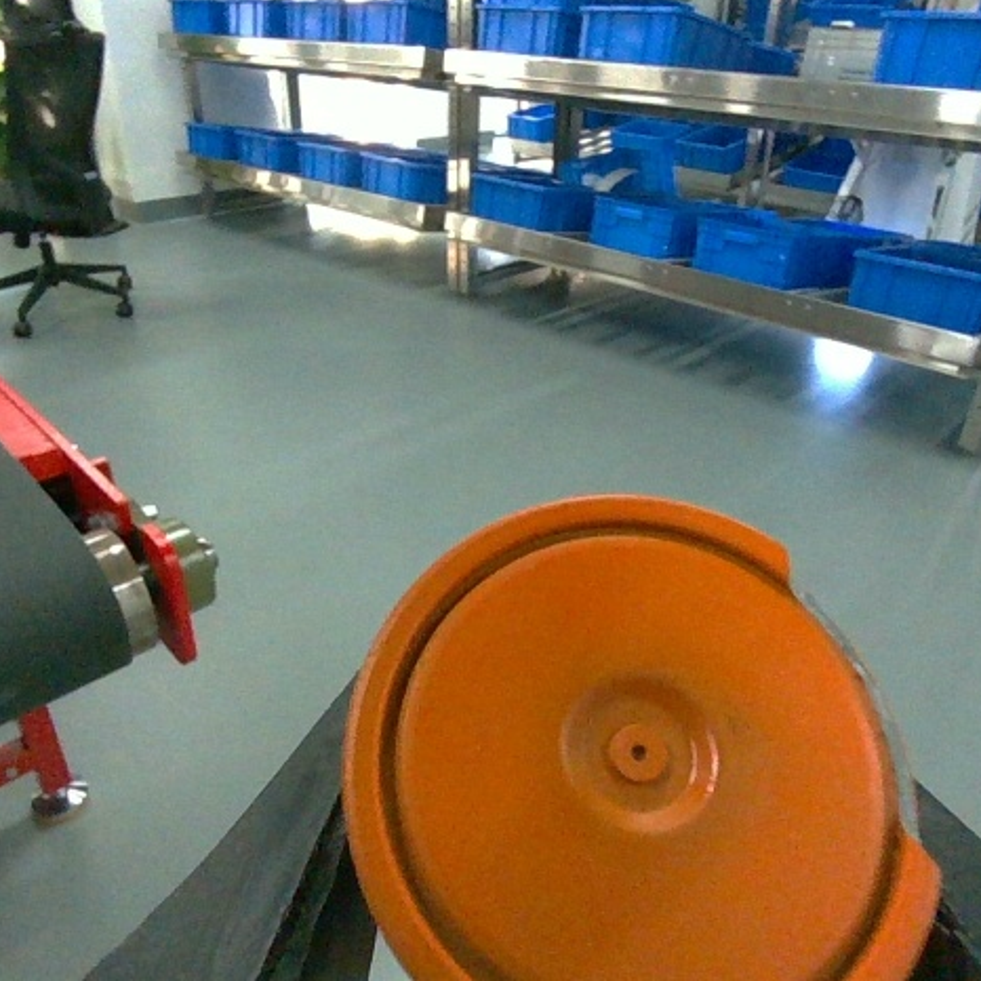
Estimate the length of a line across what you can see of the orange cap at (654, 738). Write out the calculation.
Actual size ≈ 4.3 cm
Endpoints: (348, 738), (885, 738)
Apparent size = 885 − 348 = 537 px
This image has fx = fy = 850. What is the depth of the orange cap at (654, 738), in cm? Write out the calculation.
Distance from the camera = focal length × actual size ÷ apparent size = 850 × 4.3 ÷ 537 = 6.8 cm
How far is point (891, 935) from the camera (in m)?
0.062
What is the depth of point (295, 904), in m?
0.065
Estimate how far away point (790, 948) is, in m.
0.061
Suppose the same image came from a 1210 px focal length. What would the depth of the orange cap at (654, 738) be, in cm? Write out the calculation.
Distance from the camera = focal length × actual size ÷ apparent size = 1210 × 4.3 ÷ 537 = 9.7 cm
